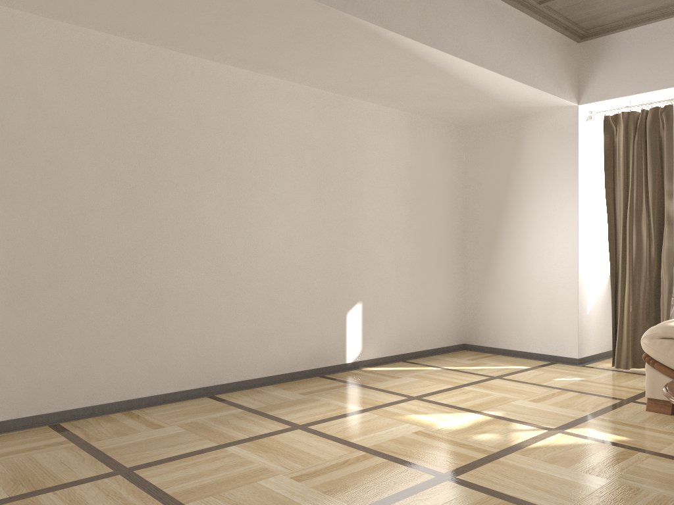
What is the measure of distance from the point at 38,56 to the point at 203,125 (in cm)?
107

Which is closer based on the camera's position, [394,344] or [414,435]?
[414,435]

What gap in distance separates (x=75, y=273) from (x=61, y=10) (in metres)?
1.47

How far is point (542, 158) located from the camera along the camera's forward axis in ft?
17.7

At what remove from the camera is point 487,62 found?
4187mm

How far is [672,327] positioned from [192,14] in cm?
336

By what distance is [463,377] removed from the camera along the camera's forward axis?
4.61 m

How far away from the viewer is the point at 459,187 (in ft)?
19.6

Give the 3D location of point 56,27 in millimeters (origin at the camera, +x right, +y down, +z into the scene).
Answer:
(-1605, -1289, 3338)

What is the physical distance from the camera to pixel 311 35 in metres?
3.56

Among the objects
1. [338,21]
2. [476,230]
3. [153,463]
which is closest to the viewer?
[153,463]

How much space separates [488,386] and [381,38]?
2.55 metres

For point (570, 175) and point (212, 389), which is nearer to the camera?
point (212, 389)

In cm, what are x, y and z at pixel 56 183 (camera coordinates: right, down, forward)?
(-160, -39, 333)

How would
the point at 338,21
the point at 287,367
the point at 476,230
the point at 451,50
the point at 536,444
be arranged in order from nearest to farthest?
1. the point at 536,444
2. the point at 338,21
3. the point at 451,50
4. the point at 287,367
5. the point at 476,230

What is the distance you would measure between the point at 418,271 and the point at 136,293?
2761 mm

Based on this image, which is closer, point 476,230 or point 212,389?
point 212,389

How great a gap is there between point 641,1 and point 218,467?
14.5 ft

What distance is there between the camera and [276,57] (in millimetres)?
3949

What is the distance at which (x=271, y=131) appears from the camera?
437cm

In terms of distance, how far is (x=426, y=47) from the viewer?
3.75 metres

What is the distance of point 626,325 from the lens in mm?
4906

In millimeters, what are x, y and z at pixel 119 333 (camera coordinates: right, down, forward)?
(-1335, 495, 3581)
